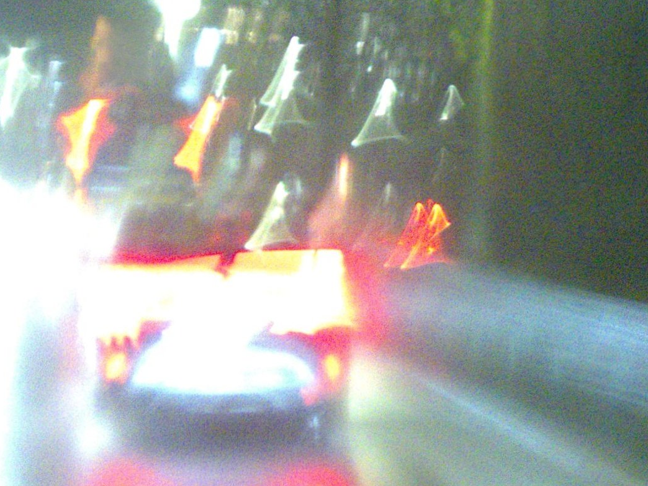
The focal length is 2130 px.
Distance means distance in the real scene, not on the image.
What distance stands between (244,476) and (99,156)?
2094 centimetres

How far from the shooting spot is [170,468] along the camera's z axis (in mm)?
13102

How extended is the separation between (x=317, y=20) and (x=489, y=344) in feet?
53.5

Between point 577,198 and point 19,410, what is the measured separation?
3255 cm

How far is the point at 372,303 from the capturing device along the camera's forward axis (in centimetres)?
1330

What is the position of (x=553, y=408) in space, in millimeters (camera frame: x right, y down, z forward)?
(1689, 1204, 15641)

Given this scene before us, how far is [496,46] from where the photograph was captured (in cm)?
2642

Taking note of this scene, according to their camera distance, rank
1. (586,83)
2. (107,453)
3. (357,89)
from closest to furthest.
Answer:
(107,453), (357,89), (586,83)

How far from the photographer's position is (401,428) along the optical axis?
13347mm

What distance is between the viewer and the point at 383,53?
38577mm

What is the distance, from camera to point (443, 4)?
87.5 ft

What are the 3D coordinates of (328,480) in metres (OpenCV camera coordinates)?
(0.03, 1.45, 13.14)

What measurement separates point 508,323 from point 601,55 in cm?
1766

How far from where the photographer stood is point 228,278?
13.2 meters

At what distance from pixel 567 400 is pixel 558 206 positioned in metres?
29.7

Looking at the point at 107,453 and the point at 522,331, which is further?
the point at 522,331

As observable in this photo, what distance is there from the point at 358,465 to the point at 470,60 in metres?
13.9

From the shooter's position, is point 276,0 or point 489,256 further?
point 276,0

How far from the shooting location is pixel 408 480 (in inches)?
452

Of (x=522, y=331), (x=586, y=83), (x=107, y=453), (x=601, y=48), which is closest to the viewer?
(x=107, y=453)

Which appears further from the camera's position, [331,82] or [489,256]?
[331,82]

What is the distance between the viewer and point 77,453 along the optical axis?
42.0 feet

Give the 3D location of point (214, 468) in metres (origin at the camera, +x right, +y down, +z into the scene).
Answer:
(-0.68, 1.38, 13.11)
